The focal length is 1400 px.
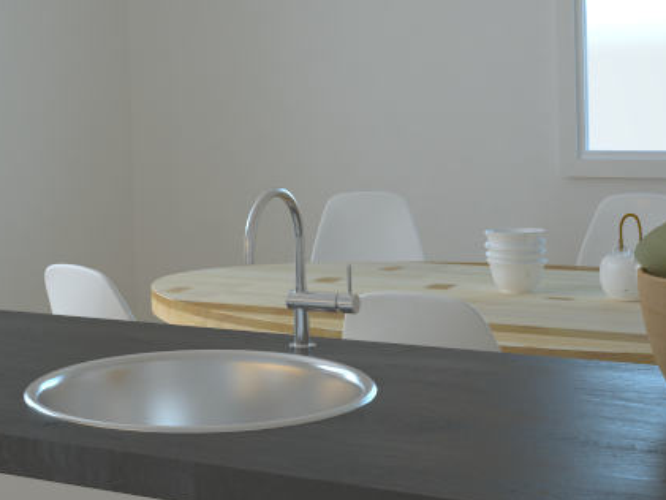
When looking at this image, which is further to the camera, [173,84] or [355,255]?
[173,84]

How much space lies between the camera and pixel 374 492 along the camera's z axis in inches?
49.4

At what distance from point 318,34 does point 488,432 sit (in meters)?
4.29

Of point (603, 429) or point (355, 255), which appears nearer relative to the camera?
point (603, 429)

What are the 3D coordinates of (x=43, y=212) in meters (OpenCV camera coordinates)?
(-1.14, -0.14, 5.49)

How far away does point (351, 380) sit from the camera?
5.56ft

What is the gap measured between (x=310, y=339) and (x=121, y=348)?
0.26m

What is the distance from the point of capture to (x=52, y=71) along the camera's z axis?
5495mm

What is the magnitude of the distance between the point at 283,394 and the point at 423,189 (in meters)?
3.75

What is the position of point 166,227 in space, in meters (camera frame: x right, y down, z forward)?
(-0.71, -0.10, 6.02)

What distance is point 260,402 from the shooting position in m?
1.80

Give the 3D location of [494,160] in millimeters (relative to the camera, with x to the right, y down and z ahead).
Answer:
(599, -339, 5358)

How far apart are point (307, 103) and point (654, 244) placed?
4192 millimetres

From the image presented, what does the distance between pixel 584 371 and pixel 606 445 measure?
1.08 ft

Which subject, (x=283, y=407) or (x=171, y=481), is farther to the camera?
(x=283, y=407)

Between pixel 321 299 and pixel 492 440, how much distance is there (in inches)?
18.9

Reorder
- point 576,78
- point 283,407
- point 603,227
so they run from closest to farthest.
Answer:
point 283,407, point 603,227, point 576,78

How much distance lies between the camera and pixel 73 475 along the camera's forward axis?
1.39 meters

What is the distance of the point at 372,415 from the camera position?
4.95ft

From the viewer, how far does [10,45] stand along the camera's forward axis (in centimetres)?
524

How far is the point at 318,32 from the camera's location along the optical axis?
560 cm

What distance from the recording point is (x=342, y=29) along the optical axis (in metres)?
5.55

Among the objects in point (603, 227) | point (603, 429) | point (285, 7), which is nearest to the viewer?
point (603, 429)
